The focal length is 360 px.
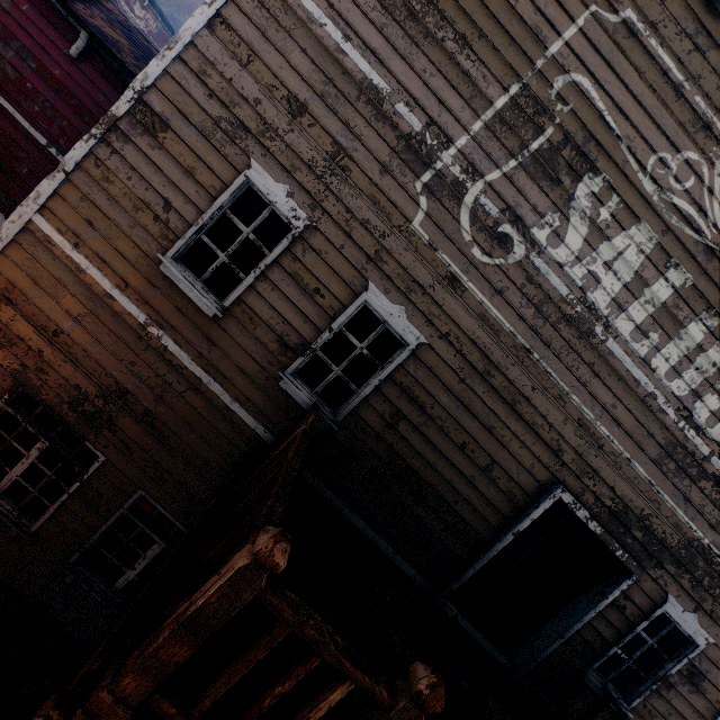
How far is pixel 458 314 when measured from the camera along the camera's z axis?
14.9ft

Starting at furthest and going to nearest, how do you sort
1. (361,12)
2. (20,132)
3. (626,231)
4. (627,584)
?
(20,132), (627,584), (626,231), (361,12)

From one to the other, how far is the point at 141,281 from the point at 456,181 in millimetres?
4041

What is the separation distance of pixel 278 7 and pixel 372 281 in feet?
10.7

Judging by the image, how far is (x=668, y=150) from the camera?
4.38 metres

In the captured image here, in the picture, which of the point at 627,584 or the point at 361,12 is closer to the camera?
the point at 361,12

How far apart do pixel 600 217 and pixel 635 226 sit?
464mm

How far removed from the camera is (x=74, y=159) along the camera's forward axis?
4.22m

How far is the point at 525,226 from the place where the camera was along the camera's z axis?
14.6 feet

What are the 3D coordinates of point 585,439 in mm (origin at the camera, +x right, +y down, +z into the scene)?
(2986, 1050, 4766)

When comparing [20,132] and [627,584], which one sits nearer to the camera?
[627,584]

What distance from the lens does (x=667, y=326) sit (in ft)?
15.2

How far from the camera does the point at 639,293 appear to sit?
15.0ft

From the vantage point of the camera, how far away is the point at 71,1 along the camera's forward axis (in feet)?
21.8

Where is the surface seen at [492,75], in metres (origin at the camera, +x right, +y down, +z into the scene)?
(1.56, -3.35, 4.25)

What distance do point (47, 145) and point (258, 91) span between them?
18.4 ft

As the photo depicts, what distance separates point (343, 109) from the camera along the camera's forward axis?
4.24 metres

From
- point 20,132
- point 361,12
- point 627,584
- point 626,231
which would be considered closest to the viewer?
point 361,12

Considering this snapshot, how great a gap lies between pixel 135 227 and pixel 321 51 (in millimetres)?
3013

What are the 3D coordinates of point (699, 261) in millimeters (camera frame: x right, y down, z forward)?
(4273, -1240, 4535)

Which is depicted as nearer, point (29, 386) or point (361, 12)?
point (361, 12)

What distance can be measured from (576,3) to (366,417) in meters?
5.48

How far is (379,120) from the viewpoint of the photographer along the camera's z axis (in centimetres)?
427
